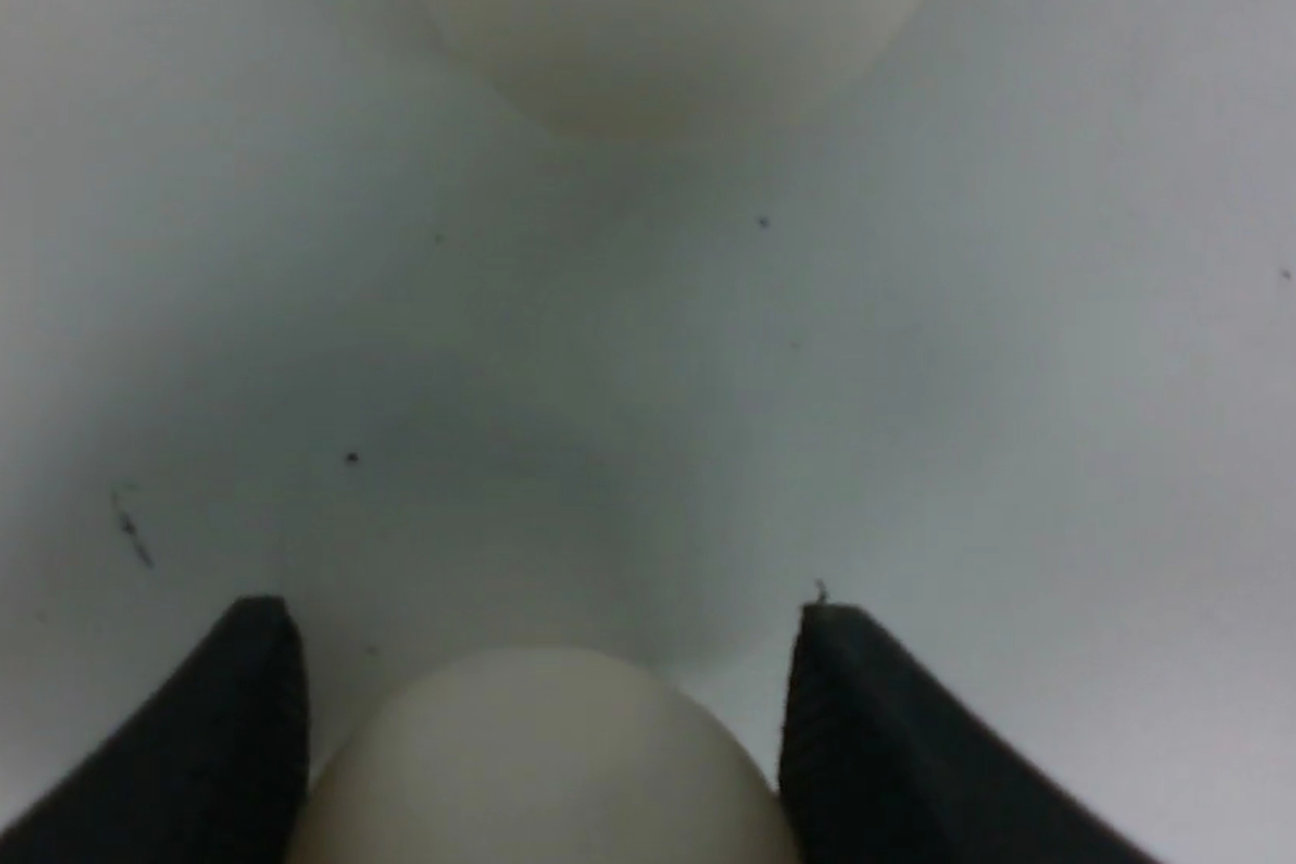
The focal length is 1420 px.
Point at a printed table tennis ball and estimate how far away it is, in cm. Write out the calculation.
Location: (542, 784)
Edge pixels: (322, 776), (761, 776)
Span in pixels = 761 − 322 = 439 px
Actual span ≈ 3.2 cm
Depth = focal length × actual span / span in pixels = 1420 × 3.2 / 439 = 10.4 cm
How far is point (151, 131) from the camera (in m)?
0.117
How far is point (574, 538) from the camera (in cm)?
12.9
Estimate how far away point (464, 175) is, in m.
0.124
